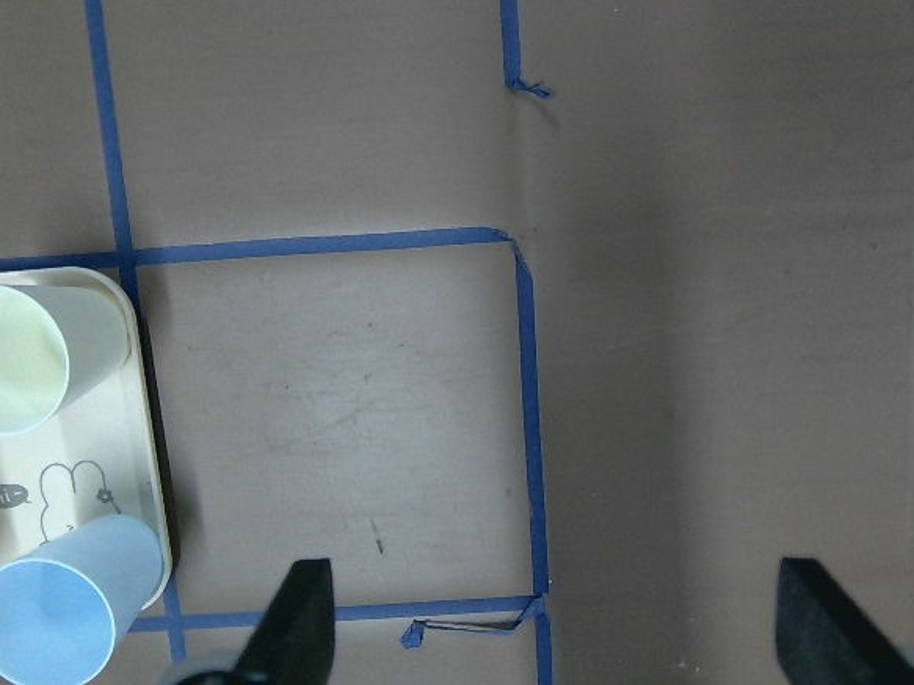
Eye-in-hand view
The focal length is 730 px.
[INFO] horizontal and vertical TCP correction for the cup at (65,336): Left: 23.8 cm, then up: 2.1 cm
[INFO] the cup at (65,336) distance along gripper axis: 21.0 cm
